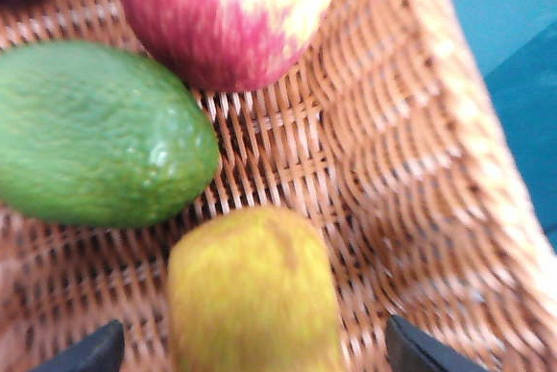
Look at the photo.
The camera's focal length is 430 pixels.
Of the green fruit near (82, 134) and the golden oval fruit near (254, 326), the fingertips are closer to the golden oval fruit.
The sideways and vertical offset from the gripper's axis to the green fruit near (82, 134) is 5.0 cm to the left and 5.2 cm up.
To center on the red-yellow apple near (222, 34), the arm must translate left.
